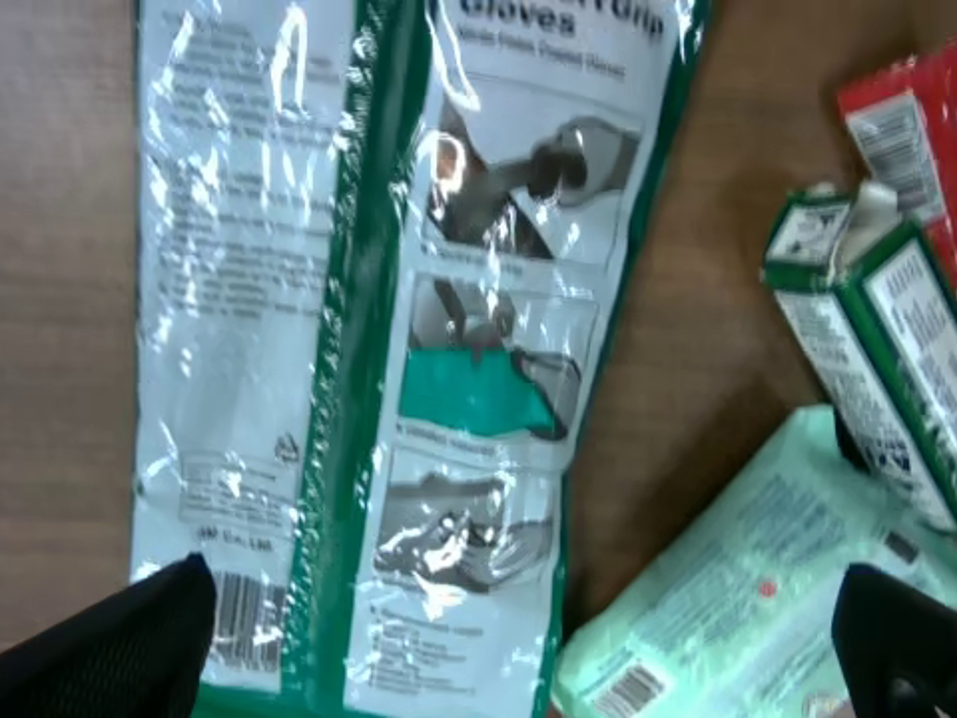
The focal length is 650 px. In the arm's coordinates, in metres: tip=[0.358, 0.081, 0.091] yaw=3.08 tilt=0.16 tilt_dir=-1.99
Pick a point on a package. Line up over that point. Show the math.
Package: pixel (393, 340)
Going straight down, the gripper lands at: (508, 405)
Offset right in the image ≈ -0.030 m
Offset up in the image ≈ 0.017 m
Image right, in the arm's axes = (cos(yaw), sin(yaw)) = (cos(3.08), sin(3.08)) = (-0.998, 0.062)
Image up, in the arm's axes = (-sin(yaw), cos(yaw)) = (-0.062, -0.998)
Move = offset right × image right + offset up × image up = -0.030 × (-0.998, 0.062) + 0.017 × (-0.062, -0.998) = (0.029, -0.019) m
Goal = tip + move = (0.358, 0.081) + (0.029, -0.019) = (0.387, 0.062) m
Distance to move = √(0.029² + (-0.019)²) = 0.035 m
Lined up to begin with (within 0.02 m)? 0.035 ≥ 0.02, so no
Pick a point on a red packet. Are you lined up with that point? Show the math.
Red packet: pixel (940, 182)
Going straight down, the gripper lands at: (508, 405)
Offset right in the image ≈ 0.108 m
Offset up in the image ≈ 0.059 m
Image right, in the arm's axes = (cos(yaw), sin(yaw)) = (cos(3.08), sin(3.08)) = (-0.998, 0.062)
Image up, in the arm's axes = (-sin(yaw), cos(yaw)) = (-0.062, -0.998)
Move = offset right × image right + offset up × image up = 0.108 × (-0.998, 0.062) + 0.059 × (-0.062, -0.998) = (-0.111, -0.052) m
Goal = tip + move = (0.358, 0.081) + (-0.111, -0.052) = (0.247, 0.029) m
Distance to move = √((-0.111)² + (-0.052)²) = 0.123 m
Lined up (within 0.02 m)? 0.123 ≥ 0.02, so no
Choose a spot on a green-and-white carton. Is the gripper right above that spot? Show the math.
Green-and-white carton: pixel (900, 359)
Going straight down, the gripper lands at: (508, 405)
Offset right in the image ≈ 0.096 m
Offset up in the image ≈ 0.016 m
Image right, in the arm's axes = (cos(yaw), sin(yaw)) = (cos(3.08), sin(3.08)) = (-0.998, 0.062)
Image up, in the arm's axes = (-sin(yaw), cos(yaw)) = (-0.062, -0.998)
Move = offset right × image right + offset up × image up = 0.096 × (-0.998, 0.062) + 0.016 × (-0.062, -0.998) = (-0.097, -0.010) m
Goal = tip + move = (0.358, 0.081) + (-0.097, -0.010) = (0.261, 0.071) m
Distance to move = √((-0.097)² + (-0.010)²) = 0.098 m
Lined up (within 0.02 m)? 0.098 ≥ 0.02, so no
